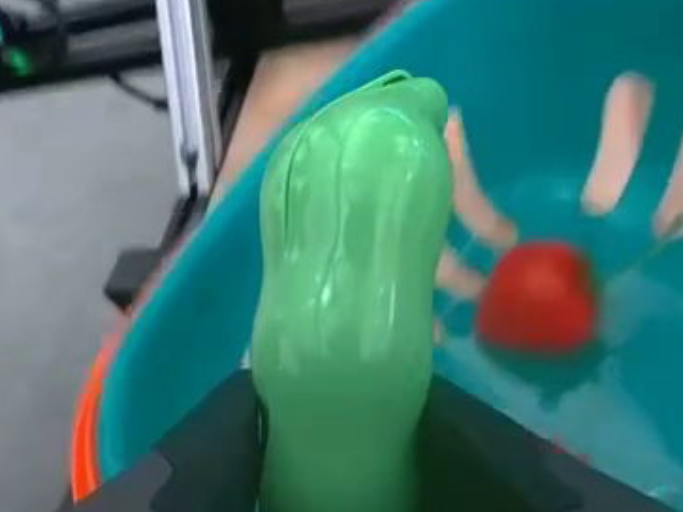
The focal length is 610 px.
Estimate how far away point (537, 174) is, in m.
0.241
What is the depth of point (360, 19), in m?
0.344
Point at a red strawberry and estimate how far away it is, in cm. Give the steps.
Pixel: (539, 302)
Opposite edges: (538, 241), (538, 352)
Size in pixels = 352 - 241 = 111 px
True size ≈ 3.8 cm
Depth = focal length * true size / size in pixels = 610 * 3.8 / 111 = 20.9 cm
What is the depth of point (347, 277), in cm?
8.5
